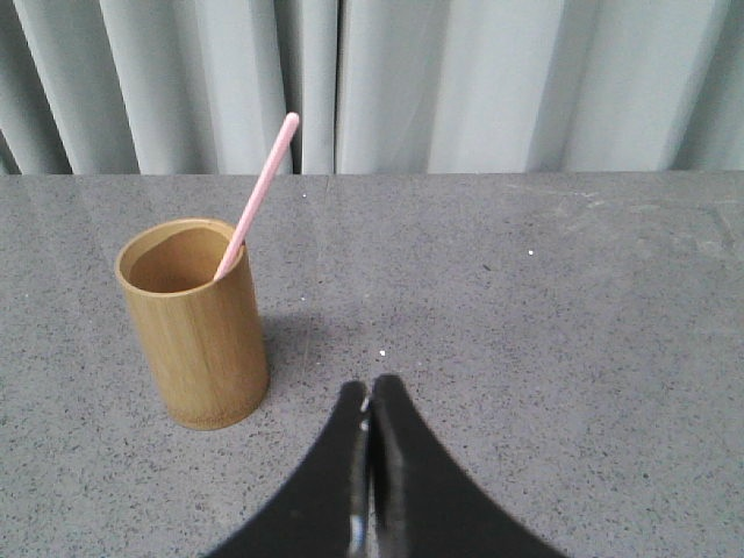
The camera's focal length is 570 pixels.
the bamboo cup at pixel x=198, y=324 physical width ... 2.9 inches.
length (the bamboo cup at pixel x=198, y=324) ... 5.8 inches.
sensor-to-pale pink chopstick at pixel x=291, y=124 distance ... 13.1 inches.
